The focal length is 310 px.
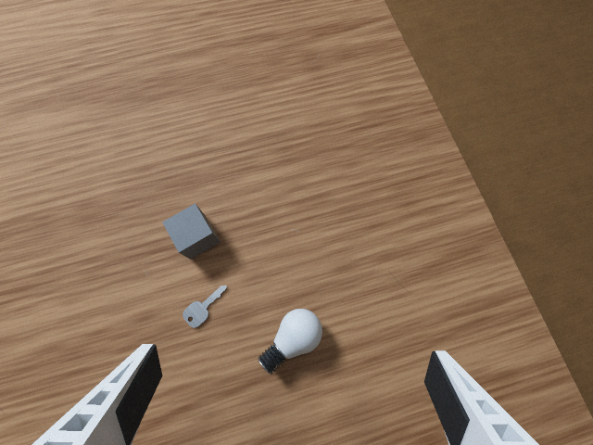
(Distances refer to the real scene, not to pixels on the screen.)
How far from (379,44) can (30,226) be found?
0.39 meters

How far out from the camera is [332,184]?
0.29 m

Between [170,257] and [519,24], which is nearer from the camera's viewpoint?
[170,257]

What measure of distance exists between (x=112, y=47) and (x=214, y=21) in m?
0.12

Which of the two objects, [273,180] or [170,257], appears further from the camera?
[273,180]

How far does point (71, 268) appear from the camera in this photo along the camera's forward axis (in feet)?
0.88

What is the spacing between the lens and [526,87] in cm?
121.2

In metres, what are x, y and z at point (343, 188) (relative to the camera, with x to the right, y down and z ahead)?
(0.044, -0.032, 0.292)

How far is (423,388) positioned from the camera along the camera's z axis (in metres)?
0.24

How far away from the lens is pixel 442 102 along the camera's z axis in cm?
118.8

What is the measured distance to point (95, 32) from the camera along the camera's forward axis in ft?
1.13

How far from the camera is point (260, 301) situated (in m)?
0.26

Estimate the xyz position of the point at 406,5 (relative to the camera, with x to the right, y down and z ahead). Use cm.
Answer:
(47.2, -93.5, 133.5)

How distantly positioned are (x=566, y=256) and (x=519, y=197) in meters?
0.23

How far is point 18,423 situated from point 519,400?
381 mm

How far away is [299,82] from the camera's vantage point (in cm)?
32.8

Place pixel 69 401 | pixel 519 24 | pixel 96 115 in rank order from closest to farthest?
pixel 69 401 < pixel 96 115 < pixel 519 24
